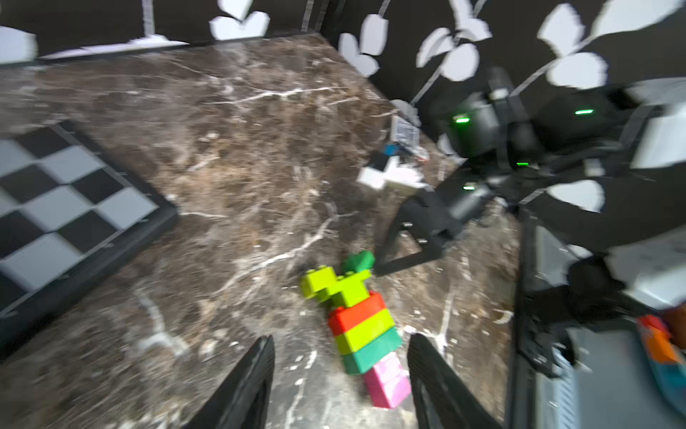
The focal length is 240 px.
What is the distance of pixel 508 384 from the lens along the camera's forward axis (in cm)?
34.8

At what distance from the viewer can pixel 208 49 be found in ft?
1.417

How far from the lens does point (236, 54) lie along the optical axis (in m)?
0.460

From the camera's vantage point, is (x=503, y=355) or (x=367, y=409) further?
(x=503, y=355)

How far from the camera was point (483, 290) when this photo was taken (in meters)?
0.425

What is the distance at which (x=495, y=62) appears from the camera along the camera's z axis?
0.548m

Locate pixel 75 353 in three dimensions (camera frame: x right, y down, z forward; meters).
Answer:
(-0.205, 0.107, 0.188)

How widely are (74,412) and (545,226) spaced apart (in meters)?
0.899

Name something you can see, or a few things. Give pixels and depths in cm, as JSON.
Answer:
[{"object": "red block", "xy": [362, 319], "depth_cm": 26.8}, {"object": "chequered board", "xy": [67, 207], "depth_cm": 20.7}]

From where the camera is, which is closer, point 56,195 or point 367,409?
point 56,195

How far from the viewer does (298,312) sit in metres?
0.275

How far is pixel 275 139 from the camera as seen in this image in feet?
1.287

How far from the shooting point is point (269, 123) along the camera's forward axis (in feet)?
1.325

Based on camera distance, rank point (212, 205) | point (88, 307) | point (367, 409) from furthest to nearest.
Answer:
1. point (212, 205)
2. point (367, 409)
3. point (88, 307)

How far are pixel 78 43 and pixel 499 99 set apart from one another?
537 millimetres

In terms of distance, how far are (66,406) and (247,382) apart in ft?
0.714

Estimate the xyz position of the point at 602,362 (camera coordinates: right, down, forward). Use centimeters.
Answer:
(51.0, 27.8, 46.1)

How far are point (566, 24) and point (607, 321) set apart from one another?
50.2cm
